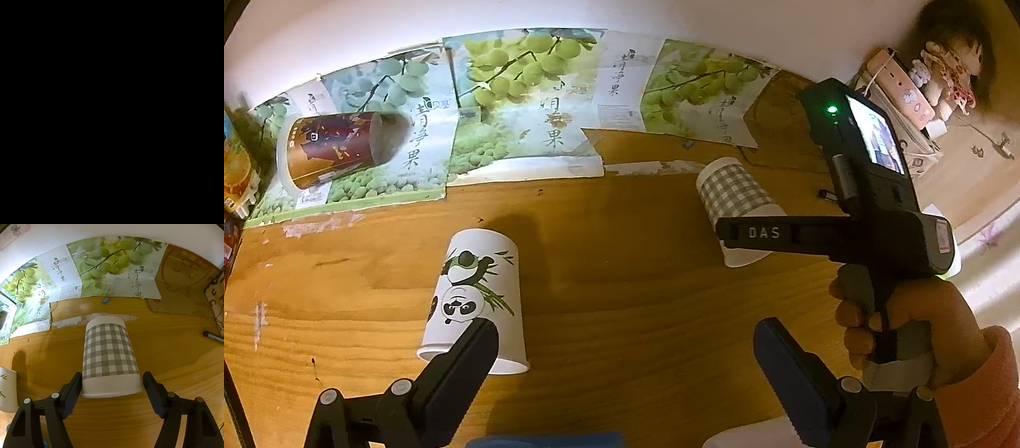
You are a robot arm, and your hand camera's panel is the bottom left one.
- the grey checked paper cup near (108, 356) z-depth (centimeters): 9
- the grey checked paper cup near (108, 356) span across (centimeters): 5
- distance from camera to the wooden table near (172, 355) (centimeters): 15
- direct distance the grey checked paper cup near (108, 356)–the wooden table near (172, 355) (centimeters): 12
